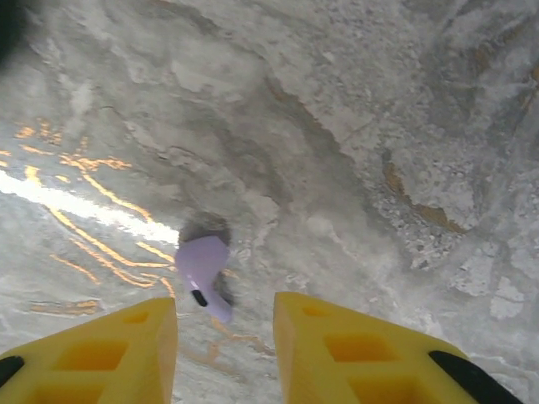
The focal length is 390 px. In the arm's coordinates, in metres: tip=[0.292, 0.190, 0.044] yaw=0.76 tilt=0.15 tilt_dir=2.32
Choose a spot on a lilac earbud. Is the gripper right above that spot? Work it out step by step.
Lilac earbud: at (200, 258)
Where the gripper would land: (223, 251)
Offset right in the image ≈ -0.007 m
Offset up in the image ≈ 0.000 m
Image right, in the arm's axes = (cos(yaw), sin(yaw)) = (cos(0.76), sin(0.76)) = (0.725, 0.689)
Image up, in the arm's axes = (-sin(yaw), cos(yaw)) = (-0.689, 0.725)
Move = offset right * image right + offset up * image up = -0.007 * (0.725, 0.689) + 0.000 * (-0.689, 0.725) = (-0.005, -0.005) m
New position = tip + move = (0.292, 0.190) + (-0.005, -0.005) = (0.287, 0.185) m
Distance to move = sqrt((-0.005)^2 + (-0.005)^2) = 0.007 m
Lined up (within 0.02 m)? 0.007 < 0.02, so yes
